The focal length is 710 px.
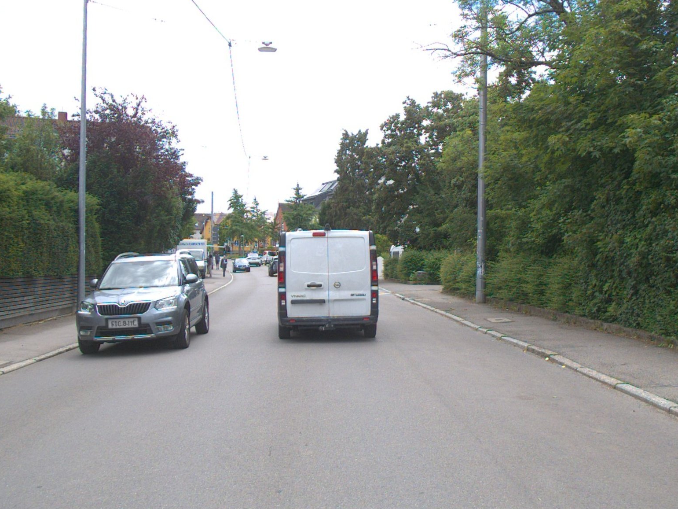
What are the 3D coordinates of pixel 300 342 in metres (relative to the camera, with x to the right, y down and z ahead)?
(-0.69, 1.49, 12.70)

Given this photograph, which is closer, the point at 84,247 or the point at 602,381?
the point at 602,381

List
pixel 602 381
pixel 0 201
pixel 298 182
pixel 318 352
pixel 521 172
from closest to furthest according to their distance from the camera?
pixel 602 381 → pixel 318 352 → pixel 0 201 → pixel 521 172 → pixel 298 182

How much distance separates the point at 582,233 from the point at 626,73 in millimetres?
3121

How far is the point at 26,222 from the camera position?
15.1m

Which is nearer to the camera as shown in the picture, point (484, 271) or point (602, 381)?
point (602, 381)

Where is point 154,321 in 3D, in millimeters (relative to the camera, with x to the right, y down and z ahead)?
(-3072, 1059, 11886)

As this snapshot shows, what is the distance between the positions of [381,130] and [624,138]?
108 feet

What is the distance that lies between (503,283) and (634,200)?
8565 millimetres

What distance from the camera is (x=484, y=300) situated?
75.5ft

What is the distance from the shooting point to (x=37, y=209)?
1616cm

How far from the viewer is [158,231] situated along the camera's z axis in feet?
87.4

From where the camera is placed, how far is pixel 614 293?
1427 cm

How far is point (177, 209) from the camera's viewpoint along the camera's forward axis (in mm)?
28685

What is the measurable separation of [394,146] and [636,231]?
30787 mm

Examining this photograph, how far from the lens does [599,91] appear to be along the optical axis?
14507mm

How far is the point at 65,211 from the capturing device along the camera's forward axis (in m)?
18.7

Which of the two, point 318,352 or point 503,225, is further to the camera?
point 503,225

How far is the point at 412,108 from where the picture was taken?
4320cm

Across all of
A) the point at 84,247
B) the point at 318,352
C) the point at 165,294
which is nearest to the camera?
the point at 318,352

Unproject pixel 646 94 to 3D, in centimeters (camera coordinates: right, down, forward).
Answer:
(565, -281, 1293)

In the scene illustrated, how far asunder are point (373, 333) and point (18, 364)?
19.3 ft

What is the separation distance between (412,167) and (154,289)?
32.0 m
